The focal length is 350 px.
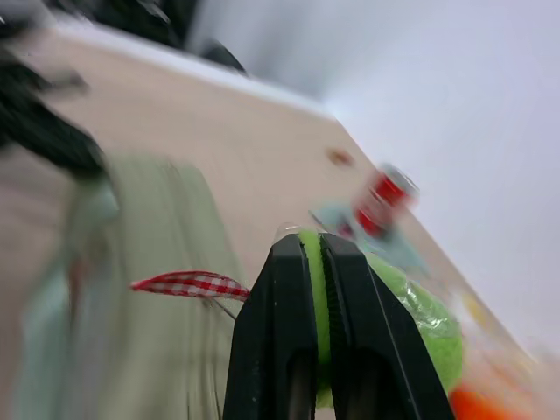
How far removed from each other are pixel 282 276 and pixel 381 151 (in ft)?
2.36

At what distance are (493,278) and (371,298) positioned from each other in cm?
59.3

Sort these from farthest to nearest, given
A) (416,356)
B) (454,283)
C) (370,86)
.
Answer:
(370,86) → (454,283) → (416,356)

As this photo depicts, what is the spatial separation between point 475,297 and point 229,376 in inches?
24.61

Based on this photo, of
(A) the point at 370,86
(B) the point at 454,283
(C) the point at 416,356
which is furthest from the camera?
(A) the point at 370,86

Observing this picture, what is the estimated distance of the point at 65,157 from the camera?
21.4 cm

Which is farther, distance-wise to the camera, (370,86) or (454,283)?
(370,86)

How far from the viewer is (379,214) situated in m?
0.50

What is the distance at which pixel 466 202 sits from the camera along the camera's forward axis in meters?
0.59

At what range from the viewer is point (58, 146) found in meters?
0.21

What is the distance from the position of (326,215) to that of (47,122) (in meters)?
0.40

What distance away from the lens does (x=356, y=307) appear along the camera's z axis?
65 mm

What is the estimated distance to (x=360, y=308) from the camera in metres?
0.07

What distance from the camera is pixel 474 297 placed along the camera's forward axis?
1.865 feet

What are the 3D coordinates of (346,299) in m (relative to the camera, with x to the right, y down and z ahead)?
(0.014, 0.017, 0.066)

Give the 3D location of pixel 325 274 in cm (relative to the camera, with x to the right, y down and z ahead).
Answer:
(1.1, 1.4, 7.8)

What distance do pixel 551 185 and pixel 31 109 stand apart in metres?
0.63

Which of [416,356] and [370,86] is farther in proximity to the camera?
[370,86]

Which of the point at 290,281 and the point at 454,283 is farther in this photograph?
the point at 454,283

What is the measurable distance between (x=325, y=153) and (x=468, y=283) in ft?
1.20

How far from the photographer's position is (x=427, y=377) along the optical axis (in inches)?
2.27

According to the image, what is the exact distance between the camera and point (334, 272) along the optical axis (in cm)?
7.3

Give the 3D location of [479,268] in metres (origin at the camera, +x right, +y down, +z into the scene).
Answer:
(0.338, 0.096, 0.566)
